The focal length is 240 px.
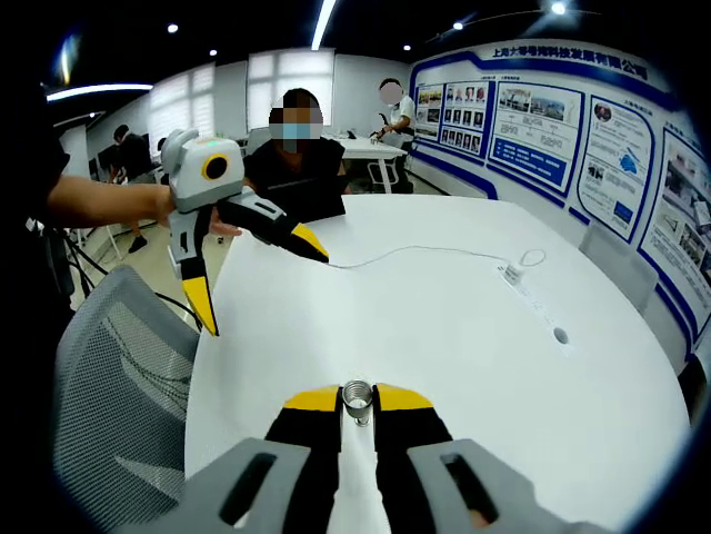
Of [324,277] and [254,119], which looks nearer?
[324,277]

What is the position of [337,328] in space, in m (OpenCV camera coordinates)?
(-0.032, 0.074, 0.321)

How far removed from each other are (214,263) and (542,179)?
310.7cm

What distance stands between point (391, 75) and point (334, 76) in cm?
108.4

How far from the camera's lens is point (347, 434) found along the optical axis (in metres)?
0.204

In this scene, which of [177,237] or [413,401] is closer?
[413,401]

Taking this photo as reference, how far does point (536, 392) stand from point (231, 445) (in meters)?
0.390

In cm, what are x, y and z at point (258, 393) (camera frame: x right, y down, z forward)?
(-11.9, 13.8, 23.2)

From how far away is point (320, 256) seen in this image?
237 mm

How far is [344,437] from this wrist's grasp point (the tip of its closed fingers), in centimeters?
13.1

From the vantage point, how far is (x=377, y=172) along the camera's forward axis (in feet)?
7.372

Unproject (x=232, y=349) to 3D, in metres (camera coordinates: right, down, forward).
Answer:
(-0.173, 0.101, 0.275)

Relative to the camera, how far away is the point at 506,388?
241mm

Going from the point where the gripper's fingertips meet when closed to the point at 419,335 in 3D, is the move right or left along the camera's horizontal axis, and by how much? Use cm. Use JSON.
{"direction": "right", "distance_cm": 8.0}

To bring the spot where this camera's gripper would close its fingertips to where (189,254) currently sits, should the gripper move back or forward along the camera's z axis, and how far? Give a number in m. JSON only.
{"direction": "forward", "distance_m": 0.035}

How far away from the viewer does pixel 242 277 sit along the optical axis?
397 mm

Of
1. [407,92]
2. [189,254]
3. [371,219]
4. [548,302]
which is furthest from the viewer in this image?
[407,92]

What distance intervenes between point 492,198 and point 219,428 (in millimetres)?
3049

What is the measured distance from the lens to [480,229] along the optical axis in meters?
0.626

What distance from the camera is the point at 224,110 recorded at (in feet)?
9.592

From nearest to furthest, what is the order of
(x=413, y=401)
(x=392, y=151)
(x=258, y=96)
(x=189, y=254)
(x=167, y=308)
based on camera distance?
(x=413, y=401) < (x=189, y=254) < (x=167, y=308) < (x=392, y=151) < (x=258, y=96)

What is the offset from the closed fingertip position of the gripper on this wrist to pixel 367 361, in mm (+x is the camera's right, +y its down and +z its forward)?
(5, 46, 156)

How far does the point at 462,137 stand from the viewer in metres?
2.595

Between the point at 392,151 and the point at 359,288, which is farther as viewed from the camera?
the point at 392,151

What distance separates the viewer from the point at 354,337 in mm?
311

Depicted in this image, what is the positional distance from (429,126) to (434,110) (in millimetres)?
337

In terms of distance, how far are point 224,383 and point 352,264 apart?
306mm
